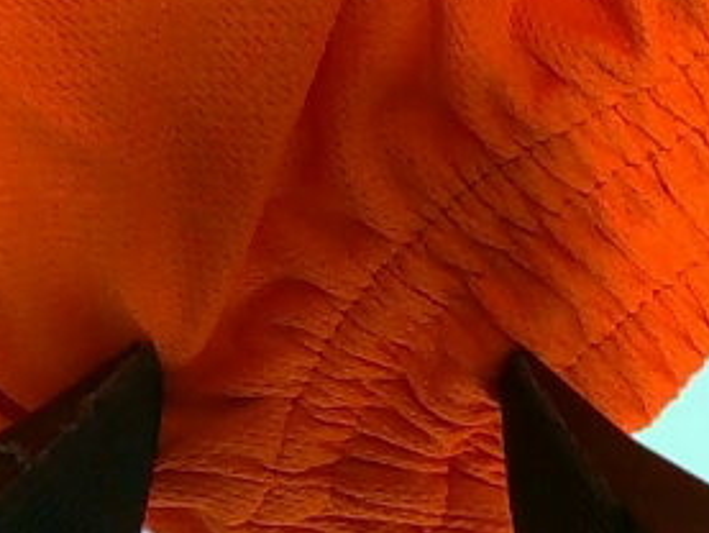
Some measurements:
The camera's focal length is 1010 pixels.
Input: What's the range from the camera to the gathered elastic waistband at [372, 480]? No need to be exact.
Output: approx. 15 cm
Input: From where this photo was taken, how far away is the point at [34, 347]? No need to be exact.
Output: approx. 14 cm
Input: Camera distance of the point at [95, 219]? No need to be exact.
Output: approx. 14 cm
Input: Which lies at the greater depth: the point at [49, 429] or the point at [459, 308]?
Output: the point at [459, 308]
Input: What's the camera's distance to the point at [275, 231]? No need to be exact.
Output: approx. 14 cm
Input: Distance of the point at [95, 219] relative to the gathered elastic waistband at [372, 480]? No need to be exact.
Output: approx. 6 cm
